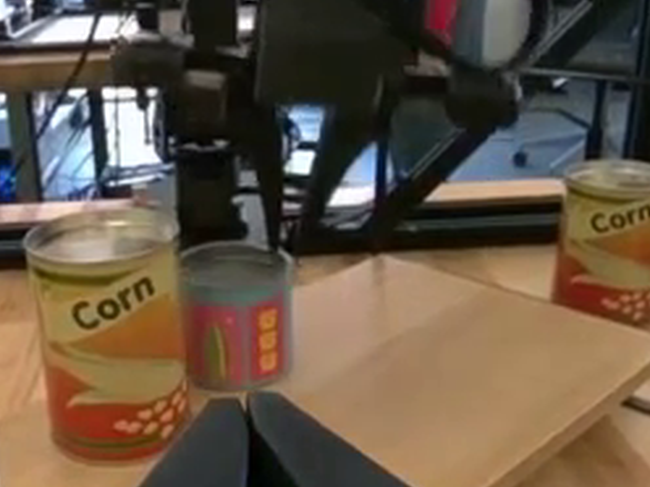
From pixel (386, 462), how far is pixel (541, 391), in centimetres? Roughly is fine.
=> Estimated: 10 cm.
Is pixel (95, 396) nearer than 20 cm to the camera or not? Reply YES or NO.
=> NO
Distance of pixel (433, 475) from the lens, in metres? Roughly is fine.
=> 0.37 m or so.
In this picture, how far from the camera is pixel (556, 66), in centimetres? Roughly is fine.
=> Depth: 66 cm.
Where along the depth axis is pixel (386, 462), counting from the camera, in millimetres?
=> About 376 mm.
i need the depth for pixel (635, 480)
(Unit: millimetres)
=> 444 mm or so.
